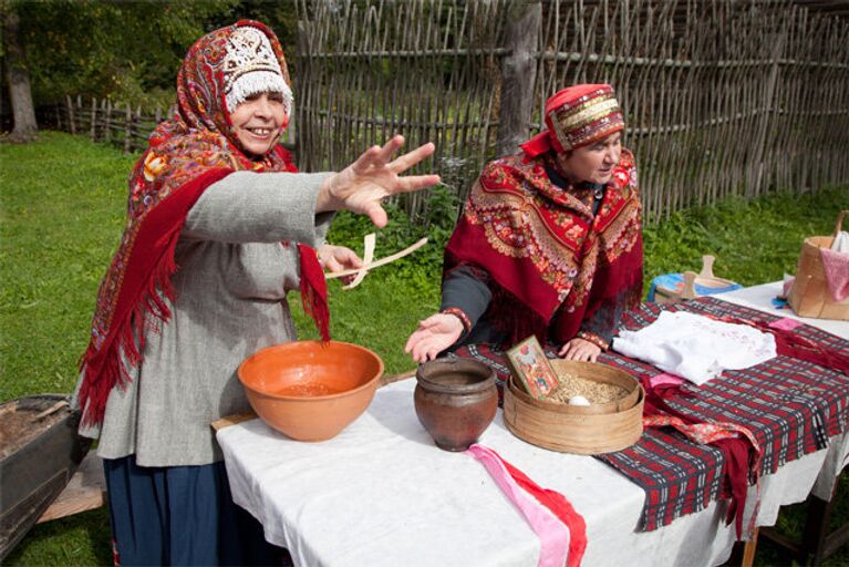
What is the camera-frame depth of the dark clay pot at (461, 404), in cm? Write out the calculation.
Opposite edges: (456, 356), (456, 452)
Physical size across the view ≈ 23.6 cm
Size in pixels = 452 - 356 = 96 px
Focal length ≈ 660 px
Depth = focal length × physical size / size in pixels = 660 × 23.6 / 96 = 162.3 cm
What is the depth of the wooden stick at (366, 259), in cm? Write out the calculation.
Opposite edges: (375, 233), (344, 290)
Physical size across the view ≈ 19.0 cm
Size in pixels = √((375 - 344)² + (290 - 233)²) = 65 px
Depth = focal length × physical size / size in pixels = 660 × 19.0 / 65 = 192.9 cm
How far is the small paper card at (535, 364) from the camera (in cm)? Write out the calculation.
Opposite edges: (517, 344), (548, 398)
Physical size across the view ≈ 17.6 cm
Size in pixels = √((548 - 517)² + (398 - 344)²) = 62 px
Depth = focal length × physical size / size in pixels = 660 × 17.6 / 62 = 187.4 cm
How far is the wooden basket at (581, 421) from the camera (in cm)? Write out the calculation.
Opposite edges: (502, 400), (643, 414)
Physical size across the view ≈ 36.3 cm
Size in pixels = √((643 - 502)² + (414 - 400)²) = 142 px
Depth = focal length × physical size / size in pixels = 660 × 36.3 / 142 = 168.7 cm
